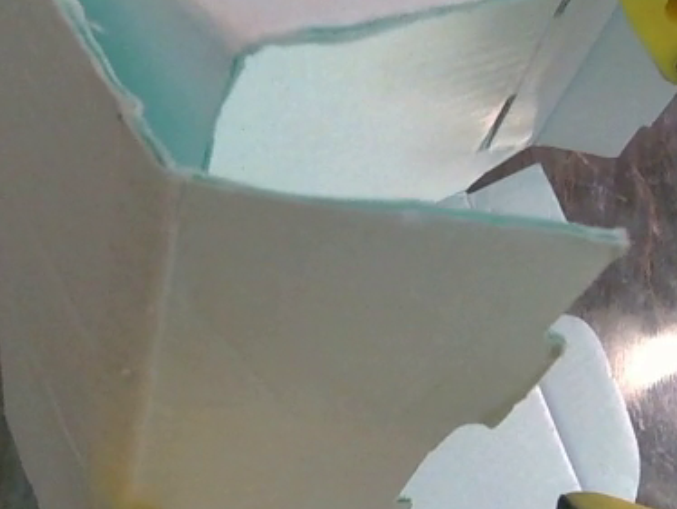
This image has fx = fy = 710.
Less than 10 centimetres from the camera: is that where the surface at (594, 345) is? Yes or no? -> No
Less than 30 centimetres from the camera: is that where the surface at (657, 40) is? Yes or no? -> Yes
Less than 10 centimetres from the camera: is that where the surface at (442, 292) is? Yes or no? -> Yes
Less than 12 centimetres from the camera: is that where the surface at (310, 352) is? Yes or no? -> Yes
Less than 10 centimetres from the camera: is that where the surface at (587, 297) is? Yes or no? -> No
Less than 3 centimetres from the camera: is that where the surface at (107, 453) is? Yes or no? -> No
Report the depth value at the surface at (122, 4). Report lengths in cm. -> 6.4
